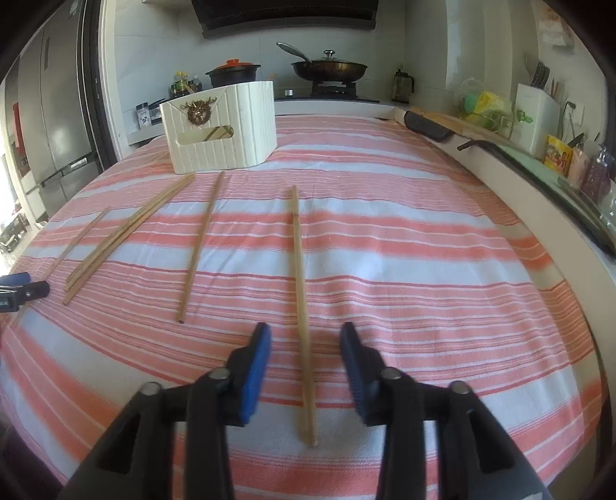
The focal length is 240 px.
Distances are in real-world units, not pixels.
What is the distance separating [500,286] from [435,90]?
966mm

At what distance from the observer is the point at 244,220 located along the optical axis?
0.21 m

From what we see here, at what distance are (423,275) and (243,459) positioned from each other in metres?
0.16

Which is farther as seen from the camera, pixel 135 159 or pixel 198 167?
pixel 135 159

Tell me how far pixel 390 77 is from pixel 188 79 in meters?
1.10

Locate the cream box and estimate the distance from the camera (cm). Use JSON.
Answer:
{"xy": [221, 129], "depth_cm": 26.9}

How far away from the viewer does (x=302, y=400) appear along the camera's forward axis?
0.10 meters

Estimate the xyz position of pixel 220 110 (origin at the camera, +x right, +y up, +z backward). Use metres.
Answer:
(-0.110, 0.205, -0.248)

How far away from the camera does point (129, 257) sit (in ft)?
0.58

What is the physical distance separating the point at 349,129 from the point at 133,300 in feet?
1.77

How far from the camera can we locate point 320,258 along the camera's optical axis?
17.0cm

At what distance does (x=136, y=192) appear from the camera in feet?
0.95

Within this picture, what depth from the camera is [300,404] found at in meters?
0.10

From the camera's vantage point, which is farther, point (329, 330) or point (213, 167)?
point (213, 167)

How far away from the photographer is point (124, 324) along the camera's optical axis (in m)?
0.13

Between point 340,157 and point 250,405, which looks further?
point 340,157

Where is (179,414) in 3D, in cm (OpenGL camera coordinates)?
(-4.2, -5.1, -6.1)

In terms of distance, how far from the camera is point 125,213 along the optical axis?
24.6cm
